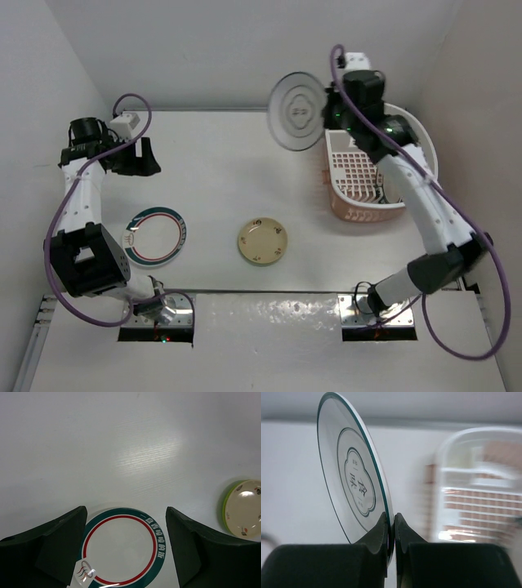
### How far away does the teal-rimmed plate @ column 122, row 552 sit from the point where this was shot?
346 mm.

### Find how much deeper the spot at pixel column 209, row 489 is than the spot at pixel column 22, row 525 in this image.
86 mm.

### Now find how far the spot at pixel column 167, row 501 is from the teal-rimmed plate @ column 122, row 552.
151 mm.

### Estimate the camera's range to the spot at pixel column 54, row 522.
101 mm.

### From where this photo was taken, how far away is the spot at pixel column 161, row 503?
357 mm.

### Who is nearer to the camera, the spot at pixel column 167, row 501 or the spot at pixel column 68, row 576?
The spot at pixel column 68, row 576.

